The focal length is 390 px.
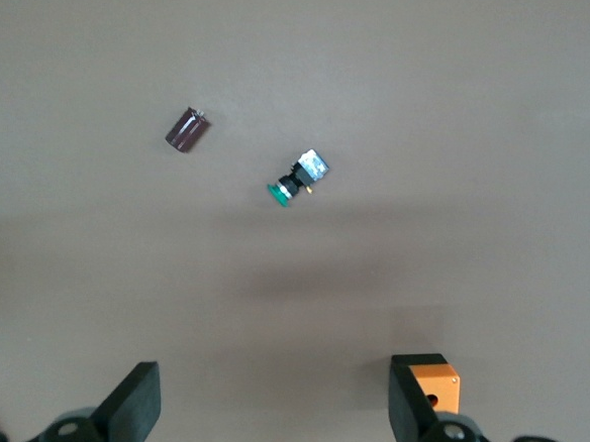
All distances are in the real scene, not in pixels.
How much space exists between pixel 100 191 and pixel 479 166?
0.509m

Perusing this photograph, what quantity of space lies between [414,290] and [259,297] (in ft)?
0.724

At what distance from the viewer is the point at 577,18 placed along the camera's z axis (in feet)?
1.605

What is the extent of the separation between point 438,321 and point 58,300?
0.544 metres

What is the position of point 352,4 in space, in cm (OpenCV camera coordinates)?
(7.1, -26.9, 48.7)

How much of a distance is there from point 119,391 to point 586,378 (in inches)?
27.33

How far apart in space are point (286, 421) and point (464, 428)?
0.544 metres

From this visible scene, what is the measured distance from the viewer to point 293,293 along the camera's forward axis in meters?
0.550

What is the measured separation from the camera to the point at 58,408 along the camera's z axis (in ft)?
1.903

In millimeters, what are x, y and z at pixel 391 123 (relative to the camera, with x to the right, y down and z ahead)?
(126, -127, 511)

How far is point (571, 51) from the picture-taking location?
1.626 feet

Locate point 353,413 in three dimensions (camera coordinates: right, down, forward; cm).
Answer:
(8.8, 29.2, 58.2)

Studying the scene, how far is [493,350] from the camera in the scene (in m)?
0.565

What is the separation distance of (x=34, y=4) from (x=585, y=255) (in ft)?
2.617

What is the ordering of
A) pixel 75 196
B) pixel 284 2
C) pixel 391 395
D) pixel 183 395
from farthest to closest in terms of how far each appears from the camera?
pixel 183 395 > pixel 75 196 > pixel 284 2 > pixel 391 395

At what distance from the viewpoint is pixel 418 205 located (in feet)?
1.735

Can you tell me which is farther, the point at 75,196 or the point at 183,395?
the point at 183,395

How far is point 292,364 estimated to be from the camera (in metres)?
0.569

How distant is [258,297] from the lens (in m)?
0.551

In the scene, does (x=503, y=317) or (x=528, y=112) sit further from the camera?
(x=503, y=317)

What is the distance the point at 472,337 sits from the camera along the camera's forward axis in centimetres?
56.1

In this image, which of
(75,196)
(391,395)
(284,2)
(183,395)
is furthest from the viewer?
(183,395)

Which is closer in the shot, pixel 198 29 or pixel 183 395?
pixel 198 29
